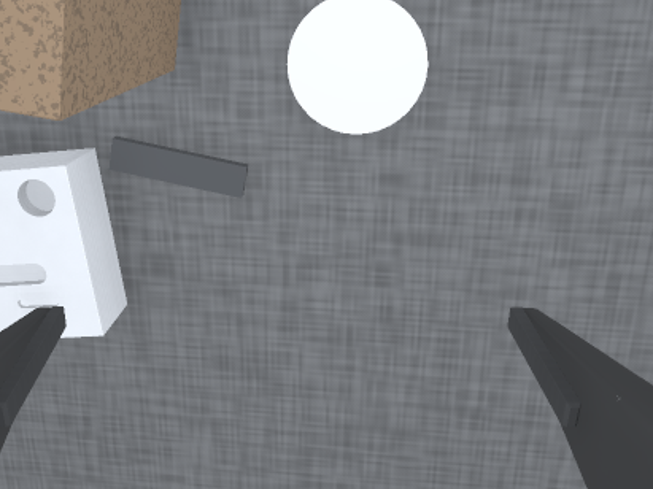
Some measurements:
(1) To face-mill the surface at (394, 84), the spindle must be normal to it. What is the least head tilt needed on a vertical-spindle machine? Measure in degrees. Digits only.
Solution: 0
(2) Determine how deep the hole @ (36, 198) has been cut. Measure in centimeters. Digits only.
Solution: 1
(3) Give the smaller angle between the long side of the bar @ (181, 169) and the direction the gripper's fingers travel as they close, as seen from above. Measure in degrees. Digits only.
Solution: 10
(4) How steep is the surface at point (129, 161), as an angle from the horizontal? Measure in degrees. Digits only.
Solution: 0
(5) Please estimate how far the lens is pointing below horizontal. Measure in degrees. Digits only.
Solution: 68
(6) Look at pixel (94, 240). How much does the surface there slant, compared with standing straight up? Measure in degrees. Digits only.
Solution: 0
